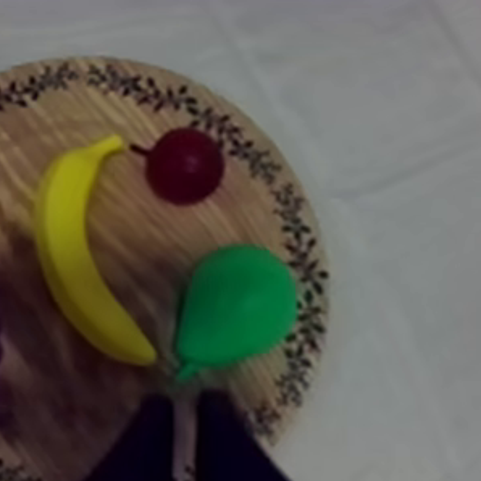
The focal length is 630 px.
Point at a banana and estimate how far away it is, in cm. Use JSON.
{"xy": [92, 309], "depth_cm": 34.6}
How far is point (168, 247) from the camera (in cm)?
39.6
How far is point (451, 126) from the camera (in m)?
0.467
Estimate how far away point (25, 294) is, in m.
0.372
